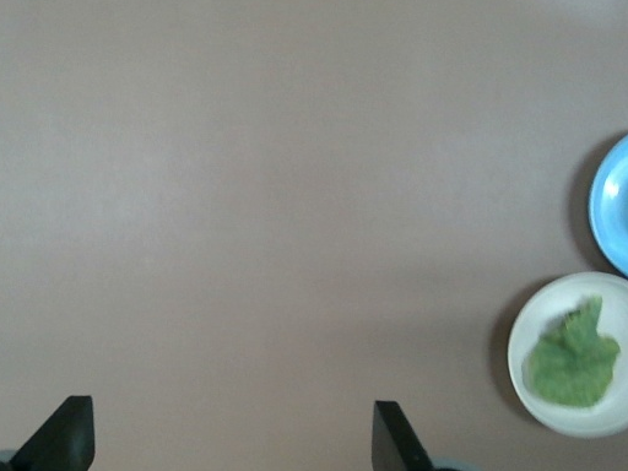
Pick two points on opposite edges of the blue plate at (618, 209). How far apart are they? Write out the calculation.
Actual size ≈ 15.5 cm
Edge pixels: (620, 141), (620, 271)
Size in pixels = 271 − 141 = 130 px
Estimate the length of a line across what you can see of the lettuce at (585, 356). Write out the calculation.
Actual size ≈ 9.7 cm
Edge pixels: (545, 333), (612, 373)
Size in pixels = √((612 − 545)² + (373 − 333)²) = 78 px
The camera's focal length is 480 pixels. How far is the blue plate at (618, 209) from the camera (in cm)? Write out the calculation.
Distance from the camera = focal length × actual size / size in pixels = 480 × 15.5 / 130 = 57.2 cm
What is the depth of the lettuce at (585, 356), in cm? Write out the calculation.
Distance from the camera = focal length × actual size / size in pixels = 480 × 9.7 / 78 = 59.7 cm
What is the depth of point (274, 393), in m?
0.600
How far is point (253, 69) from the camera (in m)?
0.584
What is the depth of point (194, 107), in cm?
58.6
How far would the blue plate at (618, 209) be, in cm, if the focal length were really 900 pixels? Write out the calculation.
Distance from the camera = focal length × actual size / size in pixels = 900 × 15.5 / 130 = 107.3 cm
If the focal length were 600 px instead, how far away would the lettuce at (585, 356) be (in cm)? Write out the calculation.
Distance from the camera = focal length × actual size / size in pixels = 600 × 9.7 / 78 = 74.6 cm
